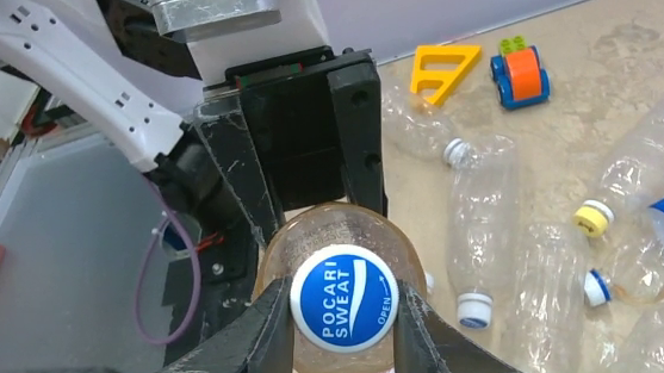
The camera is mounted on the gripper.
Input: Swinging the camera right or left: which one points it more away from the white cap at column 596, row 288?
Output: Left.
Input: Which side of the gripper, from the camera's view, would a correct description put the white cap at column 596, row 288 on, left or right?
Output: Right.
